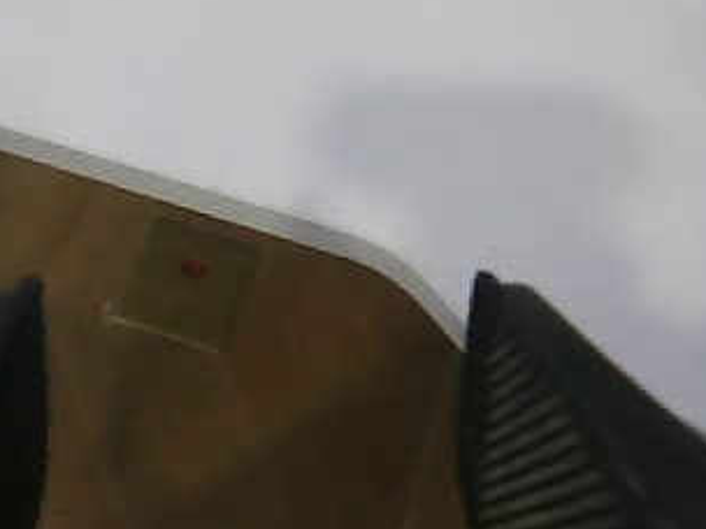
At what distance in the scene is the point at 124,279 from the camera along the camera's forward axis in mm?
1278

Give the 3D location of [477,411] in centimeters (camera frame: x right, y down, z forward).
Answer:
(1.2, 1.4, 11.8)

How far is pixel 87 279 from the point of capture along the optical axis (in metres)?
1.277

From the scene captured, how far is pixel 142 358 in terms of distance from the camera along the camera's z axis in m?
1.239

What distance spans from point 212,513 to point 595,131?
88.5cm

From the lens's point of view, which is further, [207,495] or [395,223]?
[207,495]

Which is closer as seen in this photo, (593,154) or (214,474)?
(593,154)

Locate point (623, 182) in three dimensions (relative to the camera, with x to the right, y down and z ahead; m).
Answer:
(0.083, -0.026, 0.357)

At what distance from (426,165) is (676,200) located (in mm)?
75

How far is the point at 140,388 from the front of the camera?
48.25 inches

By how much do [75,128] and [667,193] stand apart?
187 mm

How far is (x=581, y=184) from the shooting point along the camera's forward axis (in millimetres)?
357

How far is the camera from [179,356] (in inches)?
48.89

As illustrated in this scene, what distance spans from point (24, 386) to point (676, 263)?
26.9 centimetres

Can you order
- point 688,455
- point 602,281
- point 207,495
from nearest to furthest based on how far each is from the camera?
point 688,455, point 602,281, point 207,495

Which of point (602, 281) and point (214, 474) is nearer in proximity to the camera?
point (602, 281)

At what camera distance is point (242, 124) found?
365 mm

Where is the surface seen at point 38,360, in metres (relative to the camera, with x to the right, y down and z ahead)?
(-0.032, 0.010, 0.115)

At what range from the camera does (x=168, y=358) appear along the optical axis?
4.068ft

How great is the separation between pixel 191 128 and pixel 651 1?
16.1 centimetres

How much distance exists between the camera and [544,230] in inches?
13.78

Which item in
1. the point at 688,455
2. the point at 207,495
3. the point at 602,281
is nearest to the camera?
the point at 688,455

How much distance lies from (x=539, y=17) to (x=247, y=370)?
2.931ft
